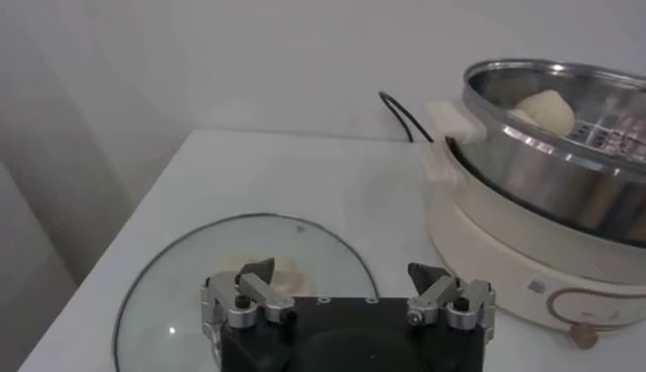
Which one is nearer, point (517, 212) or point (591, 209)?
point (591, 209)

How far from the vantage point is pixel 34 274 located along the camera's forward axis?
642 mm

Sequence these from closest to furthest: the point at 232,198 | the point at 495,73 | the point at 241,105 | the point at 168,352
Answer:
1. the point at 168,352
2. the point at 495,73
3. the point at 232,198
4. the point at 241,105

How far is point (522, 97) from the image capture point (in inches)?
18.13

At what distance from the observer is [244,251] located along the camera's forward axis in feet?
1.410

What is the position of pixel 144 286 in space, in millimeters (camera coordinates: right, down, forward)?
(-207, 113, 379)

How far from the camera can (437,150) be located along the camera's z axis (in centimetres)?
42.0

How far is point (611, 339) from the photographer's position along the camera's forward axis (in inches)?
14.74

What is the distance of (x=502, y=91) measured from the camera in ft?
1.479

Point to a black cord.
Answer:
(413, 117)

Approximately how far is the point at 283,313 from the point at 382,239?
1.127ft

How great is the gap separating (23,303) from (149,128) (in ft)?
1.317

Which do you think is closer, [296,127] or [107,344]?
[107,344]

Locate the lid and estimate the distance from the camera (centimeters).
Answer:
(192, 273), 39.8 centimeters

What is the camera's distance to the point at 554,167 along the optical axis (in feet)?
0.941

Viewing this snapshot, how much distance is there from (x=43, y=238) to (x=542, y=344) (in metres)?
0.857

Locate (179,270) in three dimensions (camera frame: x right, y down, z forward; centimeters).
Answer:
(-17.6, 10.0, 40.0)

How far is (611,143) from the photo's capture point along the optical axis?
0.443 metres

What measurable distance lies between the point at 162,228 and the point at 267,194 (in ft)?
0.530

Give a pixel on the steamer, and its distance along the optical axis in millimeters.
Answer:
(545, 191), 301 millimeters
